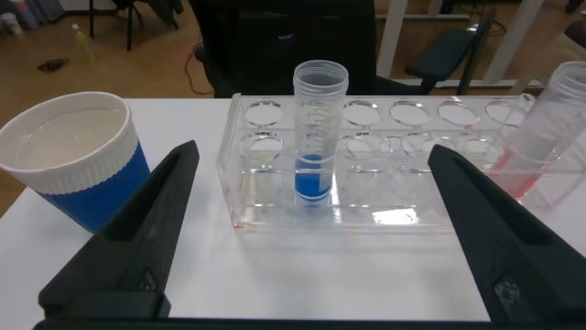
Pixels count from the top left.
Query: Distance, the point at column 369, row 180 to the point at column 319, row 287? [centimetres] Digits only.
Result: 8.4
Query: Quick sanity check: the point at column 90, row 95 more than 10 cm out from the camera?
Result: Yep
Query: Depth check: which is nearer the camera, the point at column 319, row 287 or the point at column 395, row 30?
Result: point at column 319, row 287
